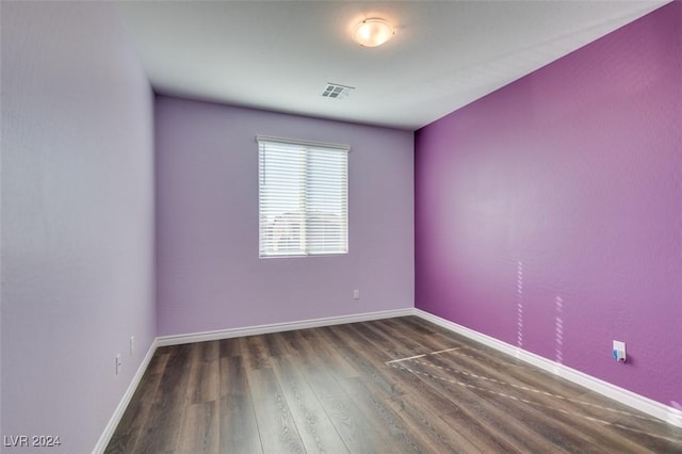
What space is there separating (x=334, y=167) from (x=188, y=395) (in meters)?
2.86

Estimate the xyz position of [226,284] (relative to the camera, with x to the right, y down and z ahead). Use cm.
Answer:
(-130, 65, 339)

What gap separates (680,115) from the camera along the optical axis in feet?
6.09

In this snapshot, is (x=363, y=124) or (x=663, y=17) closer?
(x=663, y=17)

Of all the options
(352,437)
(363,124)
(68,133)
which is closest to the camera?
(68,133)

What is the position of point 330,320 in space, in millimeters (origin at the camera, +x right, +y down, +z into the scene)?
(-130, 1198, 3826)

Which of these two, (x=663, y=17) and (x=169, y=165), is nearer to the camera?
(x=663, y=17)

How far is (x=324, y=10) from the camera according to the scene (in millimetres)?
1934

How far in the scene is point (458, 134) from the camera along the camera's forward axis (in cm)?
358

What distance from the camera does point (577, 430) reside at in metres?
1.82

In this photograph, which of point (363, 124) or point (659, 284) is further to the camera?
point (363, 124)

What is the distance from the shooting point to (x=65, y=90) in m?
1.28

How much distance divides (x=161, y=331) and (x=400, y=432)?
8.65 ft

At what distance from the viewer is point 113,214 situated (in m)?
1.85

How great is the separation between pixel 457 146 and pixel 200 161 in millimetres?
2993

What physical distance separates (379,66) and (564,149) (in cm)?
171

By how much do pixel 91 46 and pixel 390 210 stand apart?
3.41 meters

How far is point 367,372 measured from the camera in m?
2.57

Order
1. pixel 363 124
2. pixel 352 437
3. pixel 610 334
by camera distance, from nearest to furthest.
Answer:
pixel 352 437 → pixel 610 334 → pixel 363 124

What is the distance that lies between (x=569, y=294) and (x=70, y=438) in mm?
3276

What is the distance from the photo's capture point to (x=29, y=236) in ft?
3.41

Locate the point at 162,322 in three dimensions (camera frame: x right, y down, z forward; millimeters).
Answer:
(-1896, 1013, 3164)

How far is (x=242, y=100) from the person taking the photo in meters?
3.29
